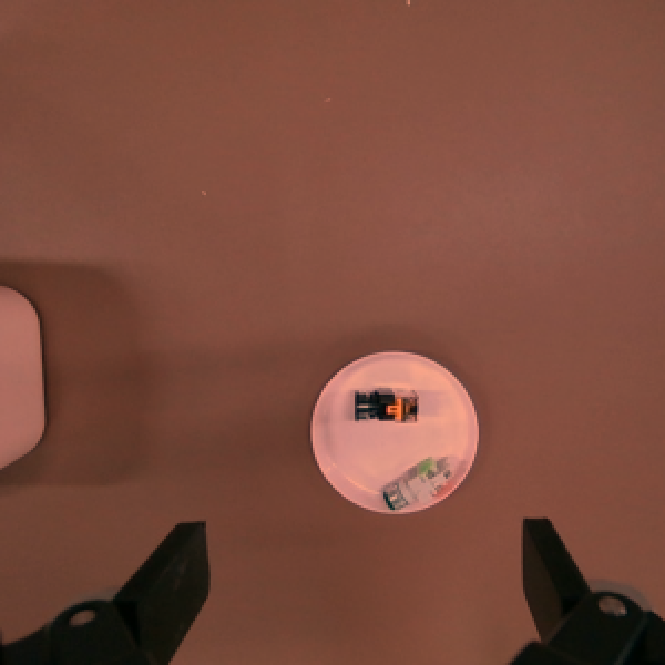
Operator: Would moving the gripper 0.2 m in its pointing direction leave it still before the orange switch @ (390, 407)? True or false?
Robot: True
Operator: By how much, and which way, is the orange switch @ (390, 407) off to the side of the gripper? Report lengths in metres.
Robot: Right by 0.005 m
